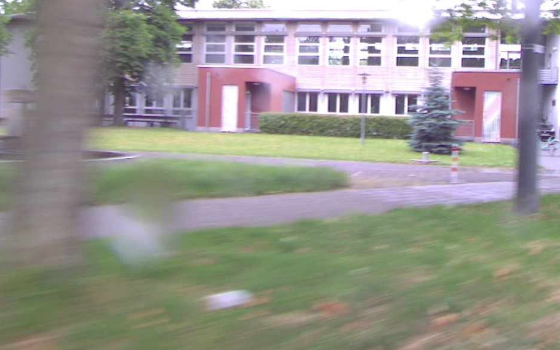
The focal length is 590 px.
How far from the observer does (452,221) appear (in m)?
7.77

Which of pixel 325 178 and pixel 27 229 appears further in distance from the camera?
pixel 325 178

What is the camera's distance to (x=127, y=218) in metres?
7.99

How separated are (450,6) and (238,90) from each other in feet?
65.7

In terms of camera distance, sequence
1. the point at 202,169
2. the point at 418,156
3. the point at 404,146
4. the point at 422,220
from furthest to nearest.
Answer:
the point at 404,146 > the point at 418,156 > the point at 202,169 > the point at 422,220

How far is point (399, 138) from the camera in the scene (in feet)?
99.5

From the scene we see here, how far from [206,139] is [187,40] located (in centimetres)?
1950

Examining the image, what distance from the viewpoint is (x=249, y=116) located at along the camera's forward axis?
123ft

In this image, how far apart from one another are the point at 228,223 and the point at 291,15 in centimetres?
3621

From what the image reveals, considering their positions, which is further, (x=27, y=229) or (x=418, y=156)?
(x=418, y=156)

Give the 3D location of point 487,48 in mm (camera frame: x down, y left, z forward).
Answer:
(-8381, -14341, 39230)

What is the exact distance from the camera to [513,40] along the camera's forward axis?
4738 centimetres

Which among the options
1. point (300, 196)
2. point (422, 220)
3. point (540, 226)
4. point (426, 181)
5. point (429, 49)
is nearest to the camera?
point (540, 226)

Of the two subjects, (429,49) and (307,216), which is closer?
(307,216)

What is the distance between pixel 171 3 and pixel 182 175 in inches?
1156

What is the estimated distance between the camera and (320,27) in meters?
42.2

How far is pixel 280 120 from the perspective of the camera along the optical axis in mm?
33444

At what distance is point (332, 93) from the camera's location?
47251mm

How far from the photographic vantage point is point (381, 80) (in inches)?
1628

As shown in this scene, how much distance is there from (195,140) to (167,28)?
1317 cm

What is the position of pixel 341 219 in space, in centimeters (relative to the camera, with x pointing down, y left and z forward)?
(56, -83, 784)

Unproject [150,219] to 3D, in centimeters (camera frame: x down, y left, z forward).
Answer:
(55, 169, 803)

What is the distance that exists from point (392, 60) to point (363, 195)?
1254 inches
